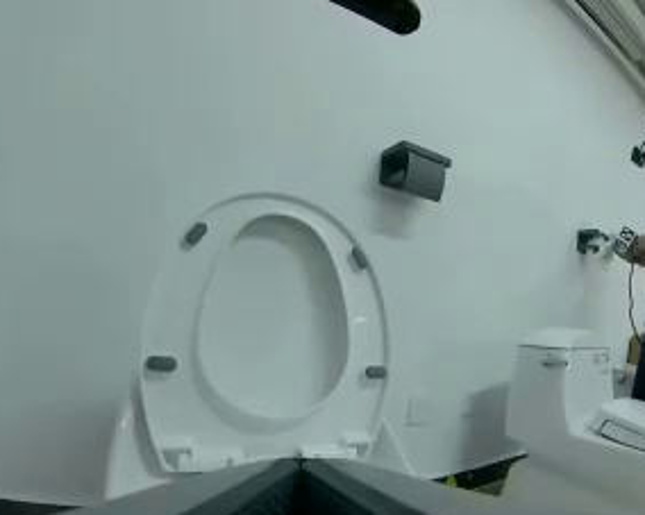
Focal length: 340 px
[request] Taking depth into account, what's the distance between the surface at column 387, row 252 and the raised seat near column 264, row 323? Measure in cm.
[reply] ~50.2 cm
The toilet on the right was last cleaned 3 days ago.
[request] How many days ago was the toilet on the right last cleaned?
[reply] 3 days ago
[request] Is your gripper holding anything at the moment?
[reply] Nothing that can be seen
[request] The surface at column 334, row 370 or the surface at column 421, row 82, farther from camera?
[reply] The surface at column 421, row 82
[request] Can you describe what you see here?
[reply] A white toilet with its seat up stands against a pale wall with a dark grey box-like holder mounted on it, and another white toilet is off to the right near a partly visible person's hand.
[request] Need depth of the raised seat near column 264, row 323 from the camera. Measure in cm.
[reply] ~47.7 cm
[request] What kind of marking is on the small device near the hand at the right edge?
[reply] A black-and-white square pattern
